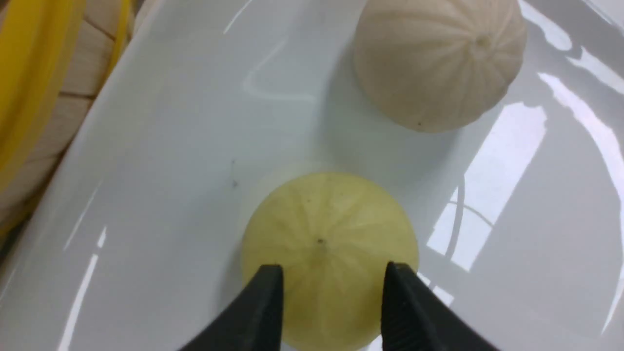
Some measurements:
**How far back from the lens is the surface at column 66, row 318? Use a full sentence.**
The surface at column 66, row 318 sits 128 mm from the camera.

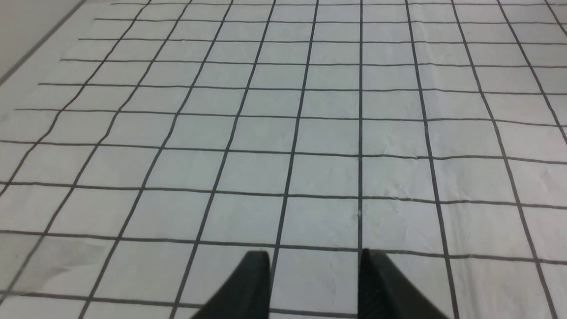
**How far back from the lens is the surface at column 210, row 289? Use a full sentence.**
The surface at column 210, row 289 sits 227 mm from the camera.

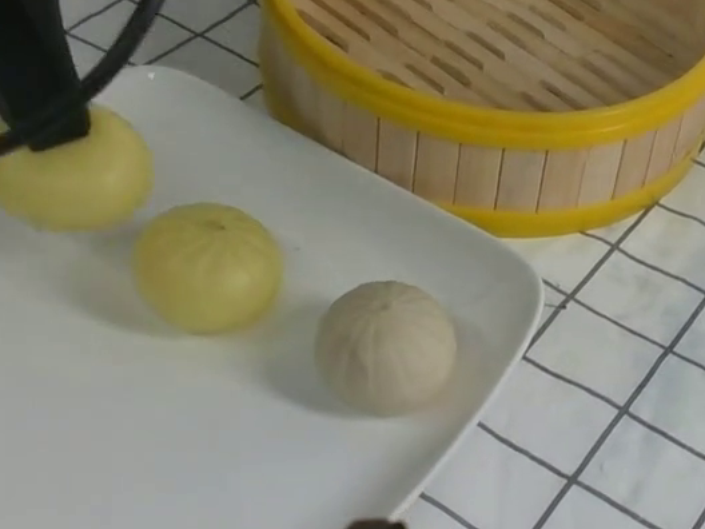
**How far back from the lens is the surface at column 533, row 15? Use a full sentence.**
The surface at column 533, row 15 sits 606 mm from the camera.

